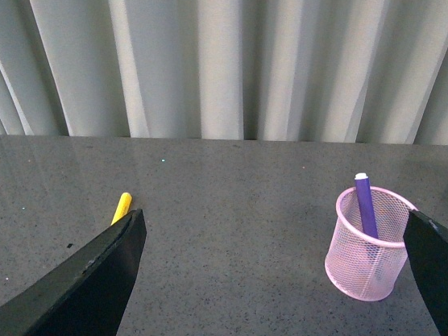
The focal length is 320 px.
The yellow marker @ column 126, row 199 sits 18 inches from the camera.
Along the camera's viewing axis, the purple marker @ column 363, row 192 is 14 inches out.
